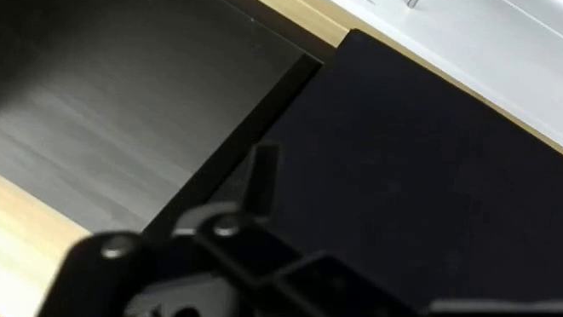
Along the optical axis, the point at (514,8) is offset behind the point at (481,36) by 4.6 in.
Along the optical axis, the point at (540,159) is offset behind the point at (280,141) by 4.4 in.
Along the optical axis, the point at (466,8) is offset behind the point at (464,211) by 13.5 in.
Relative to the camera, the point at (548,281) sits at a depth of 15.2 in.
